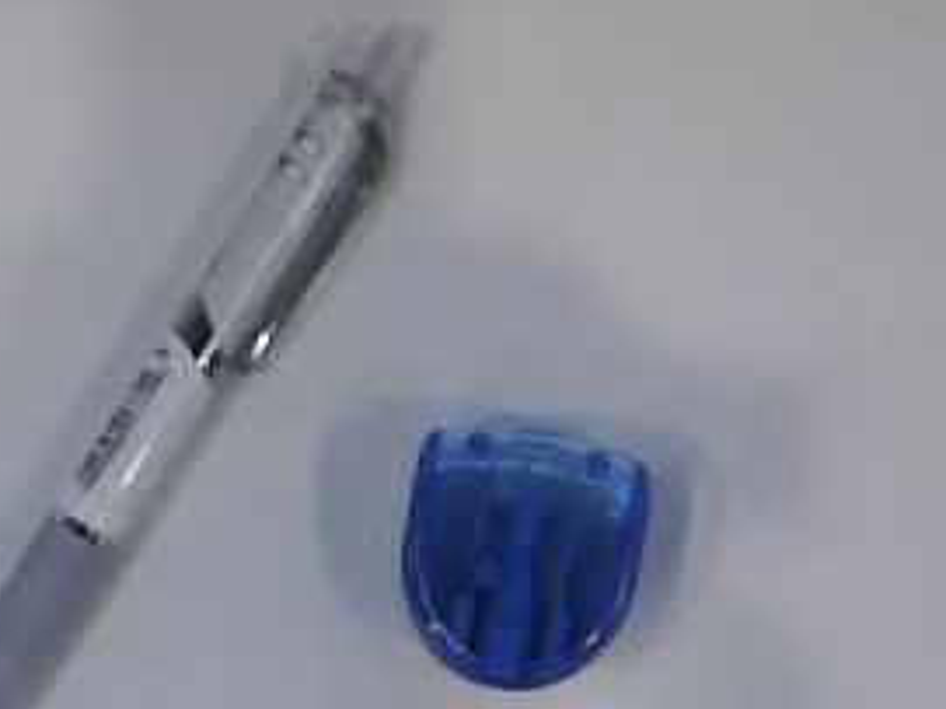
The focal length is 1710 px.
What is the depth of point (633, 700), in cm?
27.2
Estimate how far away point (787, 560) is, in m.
0.271
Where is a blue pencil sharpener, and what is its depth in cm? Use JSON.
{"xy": [528, 553], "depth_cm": 25.9}
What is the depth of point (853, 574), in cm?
27.0
